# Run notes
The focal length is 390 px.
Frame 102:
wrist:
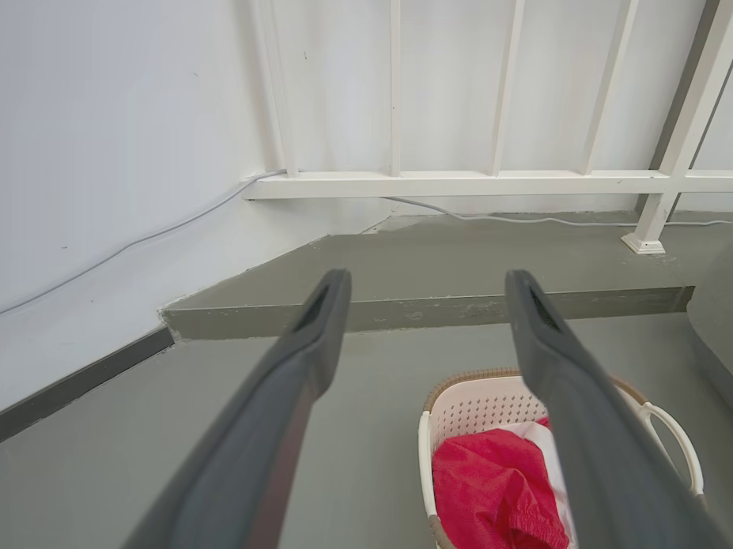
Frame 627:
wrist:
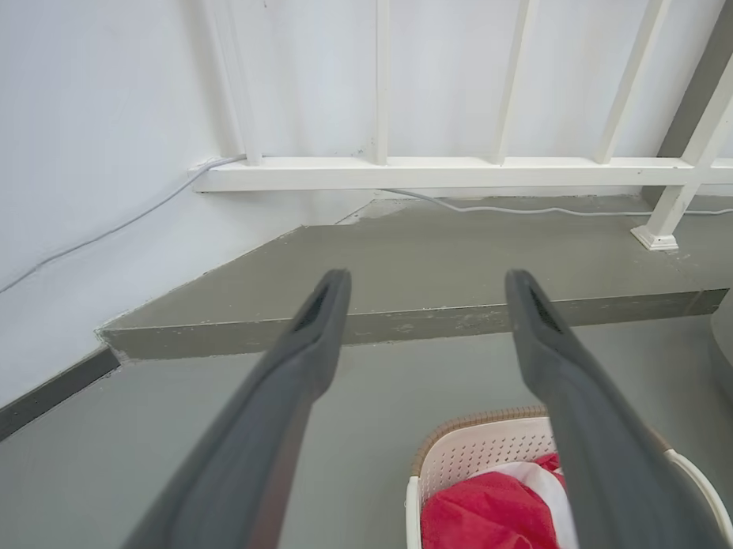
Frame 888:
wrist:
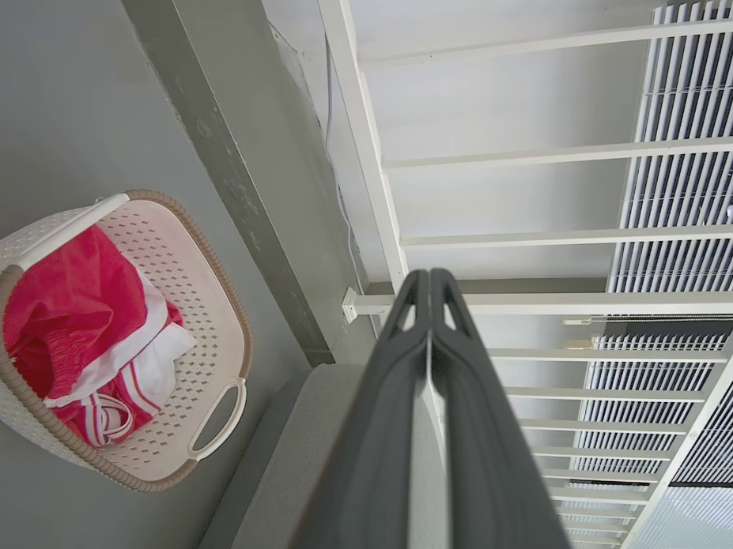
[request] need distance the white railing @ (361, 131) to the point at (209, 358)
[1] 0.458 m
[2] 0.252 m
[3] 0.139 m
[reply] [1] 0.458 m
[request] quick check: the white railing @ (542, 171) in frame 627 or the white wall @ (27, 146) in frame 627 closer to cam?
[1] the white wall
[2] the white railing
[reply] [1] the white wall
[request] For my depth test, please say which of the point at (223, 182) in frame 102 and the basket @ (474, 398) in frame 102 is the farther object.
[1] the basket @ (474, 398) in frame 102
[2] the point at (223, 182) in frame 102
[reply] [2] the point at (223, 182) in frame 102
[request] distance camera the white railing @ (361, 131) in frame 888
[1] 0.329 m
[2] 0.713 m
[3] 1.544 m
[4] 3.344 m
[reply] [2] 0.713 m
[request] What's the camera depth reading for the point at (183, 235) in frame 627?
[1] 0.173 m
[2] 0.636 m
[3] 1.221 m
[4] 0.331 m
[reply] [2] 0.636 m
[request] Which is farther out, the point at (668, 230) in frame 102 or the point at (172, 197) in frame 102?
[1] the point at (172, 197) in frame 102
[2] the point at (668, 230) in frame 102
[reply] [2] the point at (668, 230) in frame 102
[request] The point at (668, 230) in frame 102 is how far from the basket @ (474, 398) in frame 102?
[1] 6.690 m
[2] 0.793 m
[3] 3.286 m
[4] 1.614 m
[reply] [2] 0.793 m
